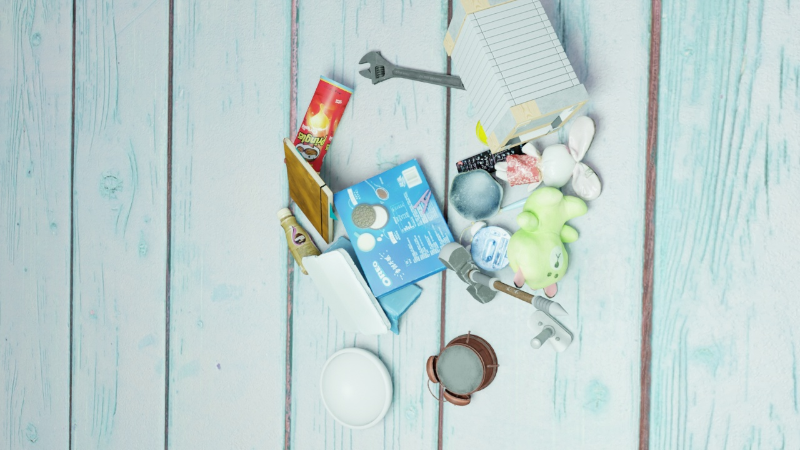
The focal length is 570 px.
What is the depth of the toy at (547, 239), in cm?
107.0
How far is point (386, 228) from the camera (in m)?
1.165
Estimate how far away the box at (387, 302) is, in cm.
127.7
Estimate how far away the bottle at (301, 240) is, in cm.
134.1
